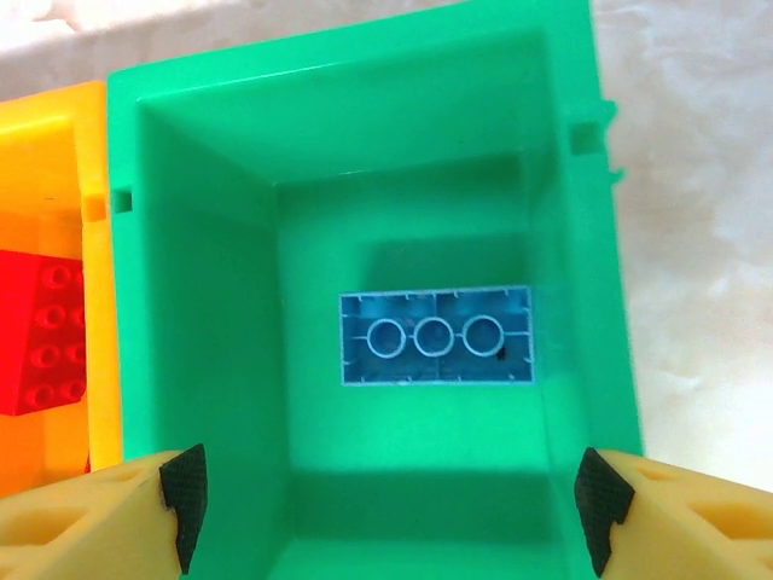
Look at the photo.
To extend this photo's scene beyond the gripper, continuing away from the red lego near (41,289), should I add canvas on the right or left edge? right
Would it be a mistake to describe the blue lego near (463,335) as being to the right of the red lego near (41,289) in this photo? no
